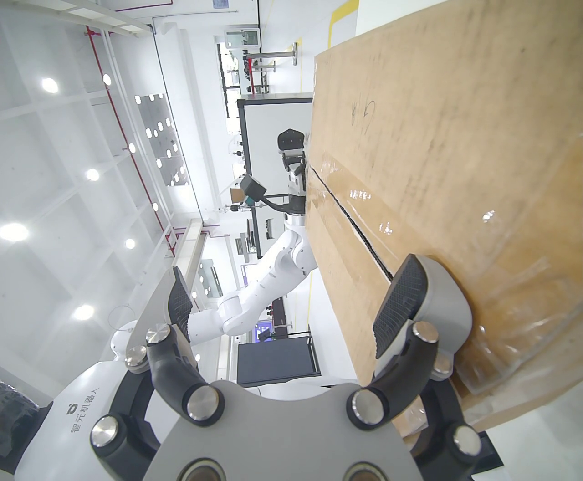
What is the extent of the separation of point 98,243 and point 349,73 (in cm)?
532.6

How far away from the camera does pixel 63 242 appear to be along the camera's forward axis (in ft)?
11.226

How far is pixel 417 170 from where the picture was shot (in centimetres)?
12.2

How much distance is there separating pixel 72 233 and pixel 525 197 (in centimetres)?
508.9

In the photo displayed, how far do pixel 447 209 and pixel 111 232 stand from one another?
5.656 meters

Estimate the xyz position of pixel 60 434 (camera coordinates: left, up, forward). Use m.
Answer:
(0.363, -0.312, 0.316)

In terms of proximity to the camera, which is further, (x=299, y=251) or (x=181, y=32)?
(x=181, y=32)

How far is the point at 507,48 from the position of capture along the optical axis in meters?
0.072

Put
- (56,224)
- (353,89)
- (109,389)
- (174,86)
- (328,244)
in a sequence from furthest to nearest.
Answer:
1. (174,86)
2. (56,224)
3. (109,389)
4. (328,244)
5. (353,89)

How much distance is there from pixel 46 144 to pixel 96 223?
1507 millimetres

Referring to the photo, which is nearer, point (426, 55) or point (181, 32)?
point (426, 55)

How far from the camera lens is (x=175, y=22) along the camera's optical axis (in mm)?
4284

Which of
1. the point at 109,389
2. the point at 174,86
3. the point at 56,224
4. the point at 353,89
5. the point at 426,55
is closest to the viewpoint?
the point at 426,55

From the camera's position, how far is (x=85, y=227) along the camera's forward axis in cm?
385.5

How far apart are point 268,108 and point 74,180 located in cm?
469.1

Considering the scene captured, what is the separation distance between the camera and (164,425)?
37.9 centimetres

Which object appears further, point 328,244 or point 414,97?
point 328,244

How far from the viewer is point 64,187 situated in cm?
348.3

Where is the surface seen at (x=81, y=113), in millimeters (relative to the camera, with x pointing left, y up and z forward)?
(3784, 2369, 3809)

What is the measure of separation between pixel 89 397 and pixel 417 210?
0.557 meters

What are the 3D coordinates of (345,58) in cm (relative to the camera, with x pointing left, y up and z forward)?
(-5.3, 16.1, 18.6)

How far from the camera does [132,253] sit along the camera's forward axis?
4.922 metres

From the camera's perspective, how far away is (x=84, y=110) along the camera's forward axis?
3.861 meters
